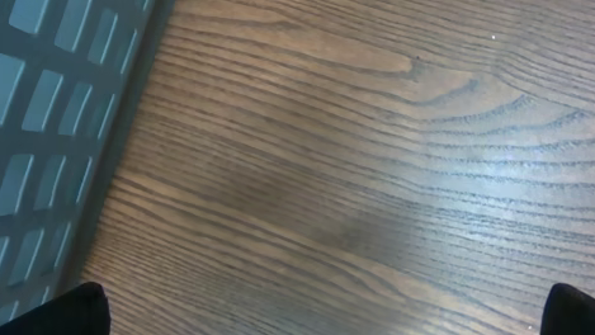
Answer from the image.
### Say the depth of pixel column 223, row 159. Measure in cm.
26.2

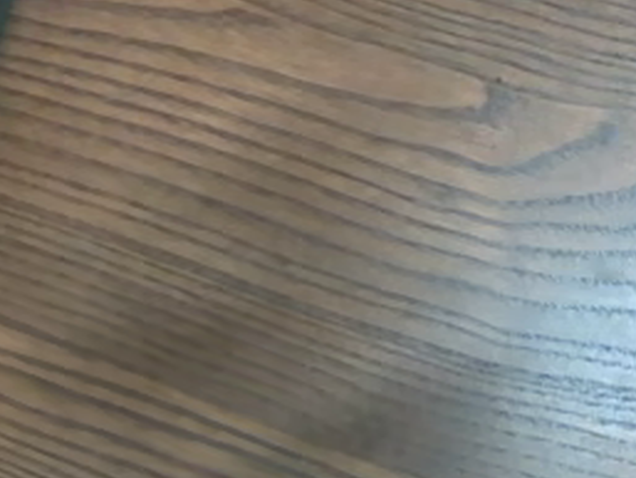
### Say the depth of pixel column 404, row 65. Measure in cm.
25.7

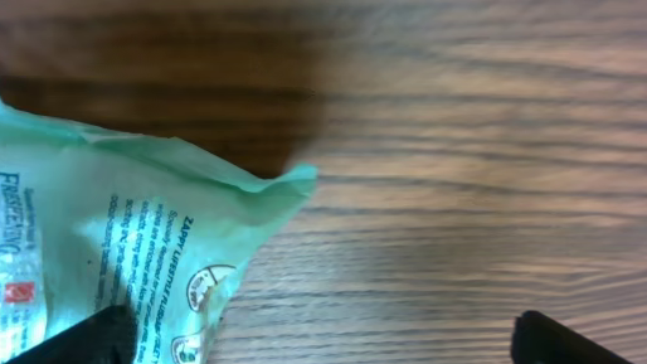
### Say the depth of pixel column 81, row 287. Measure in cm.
8.9

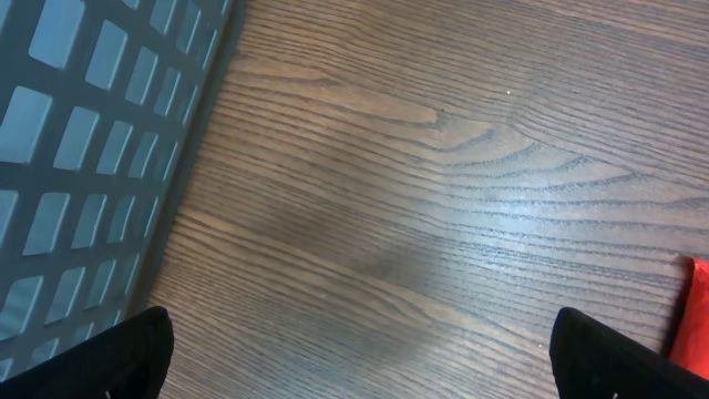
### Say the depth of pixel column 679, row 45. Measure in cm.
23.6

